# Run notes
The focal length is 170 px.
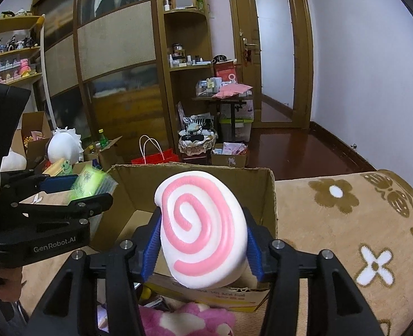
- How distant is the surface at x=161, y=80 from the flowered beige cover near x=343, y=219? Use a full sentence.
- A string stretched from the flowered beige cover near x=343, y=219 to the surface at x=161, y=80 would measure 46.3 in.
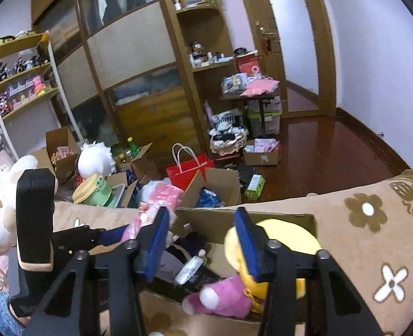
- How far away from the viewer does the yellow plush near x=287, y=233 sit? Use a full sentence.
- From the lens, the yellow plush near x=287, y=233 is about 5.3 in away.
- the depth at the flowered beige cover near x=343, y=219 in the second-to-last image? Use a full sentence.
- From the lens, the flowered beige cover near x=343, y=219 in the second-to-last image is about 8.9 in away.
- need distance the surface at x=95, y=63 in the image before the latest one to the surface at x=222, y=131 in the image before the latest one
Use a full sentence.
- distance from the surface at x=95, y=63 in the image before the latest one to the surface at x=222, y=131 in the image before the latest one is roughly 46.7 in
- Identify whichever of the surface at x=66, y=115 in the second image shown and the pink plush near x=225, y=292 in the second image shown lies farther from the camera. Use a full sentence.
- Comparing how far the surface at x=66, y=115 in the second image shown and the pink plush near x=225, y=292 in the second image shown are from the camera, the farther is the surface at x=66, y=115 in the second image shown.
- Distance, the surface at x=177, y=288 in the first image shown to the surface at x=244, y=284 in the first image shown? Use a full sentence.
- The distance of the surface at x=177, y=288 in the first image shown from the surface at x=244, y=284 in the first image shown is about 4.0 in.
